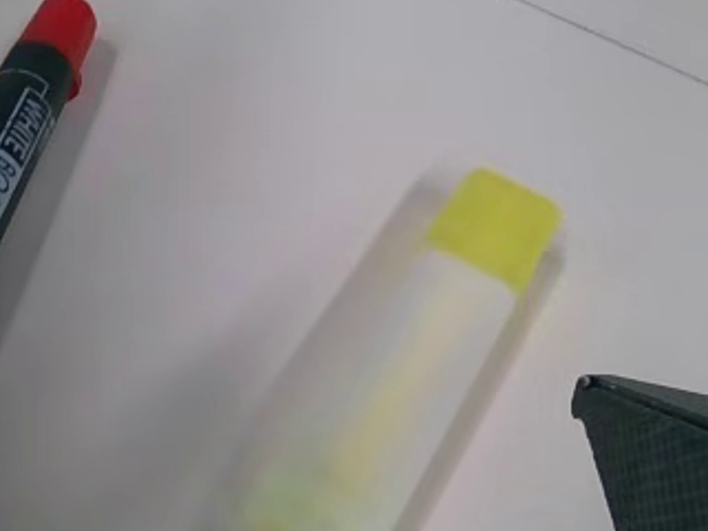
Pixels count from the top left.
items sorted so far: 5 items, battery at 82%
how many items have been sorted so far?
5 items
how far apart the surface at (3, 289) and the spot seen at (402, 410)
8.8cm
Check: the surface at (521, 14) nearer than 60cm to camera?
Yes
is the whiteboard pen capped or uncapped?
it looks capped
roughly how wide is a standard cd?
a standard cd is about 12 centimetres across.
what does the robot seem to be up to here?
it seems to be moving in to pick something up off a pale surface.
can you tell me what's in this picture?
a blurry whitish, see-through looking item with a yellow end lies on a pale surface, with part of a red-topped whiteboard marker on the left and a dark textured gripper part on the right.
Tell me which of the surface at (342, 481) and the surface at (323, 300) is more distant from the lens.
The surface at (323, 300)
